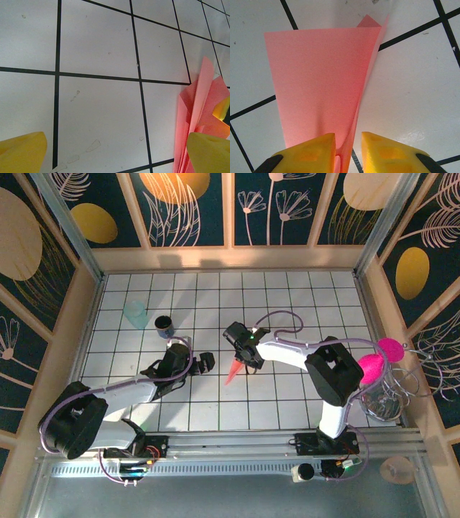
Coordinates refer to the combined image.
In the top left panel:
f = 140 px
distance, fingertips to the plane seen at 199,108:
18.2 cm.
